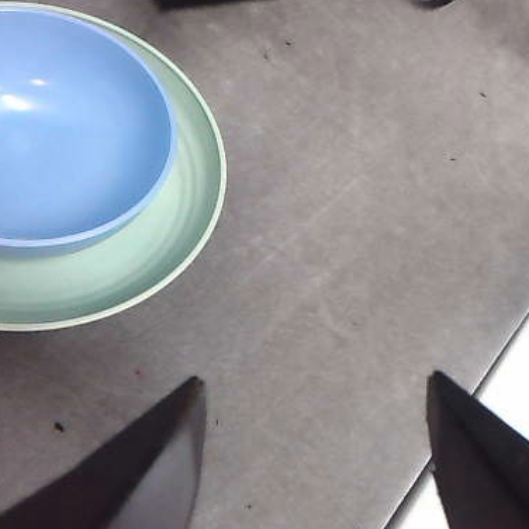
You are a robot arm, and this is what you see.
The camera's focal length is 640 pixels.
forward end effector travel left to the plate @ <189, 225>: 20.5 cm
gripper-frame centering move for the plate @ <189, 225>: 6.8 cm to the left; 3.7 cm down
